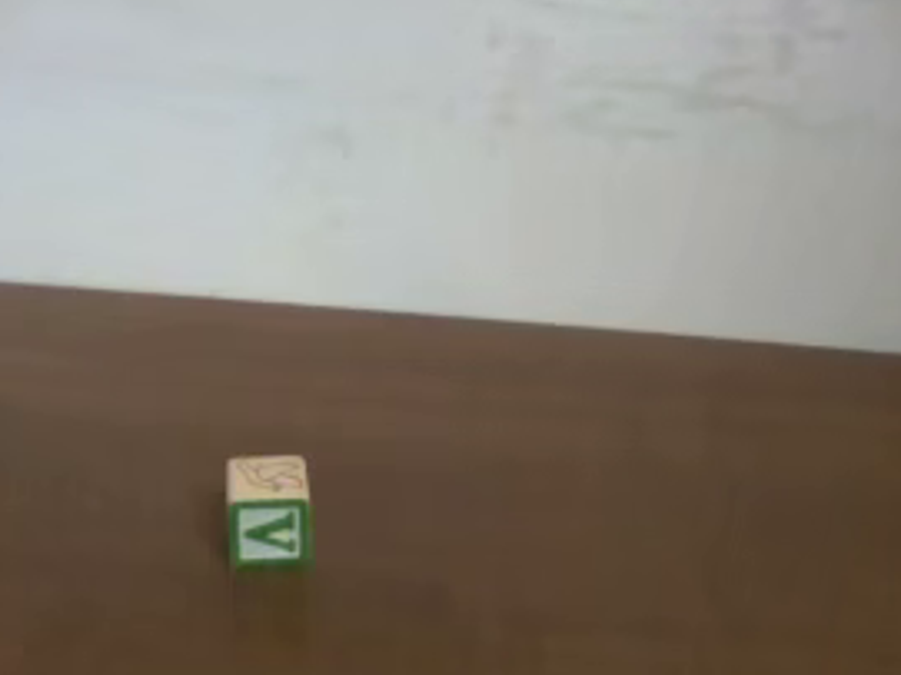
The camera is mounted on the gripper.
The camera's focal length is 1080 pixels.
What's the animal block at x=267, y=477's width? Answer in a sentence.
The animal block at x=267, y=477 is approximately 2.9 cm in width.
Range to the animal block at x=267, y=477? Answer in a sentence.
The animal block at x=267, y=477 sits 40.5 cm from the camera.
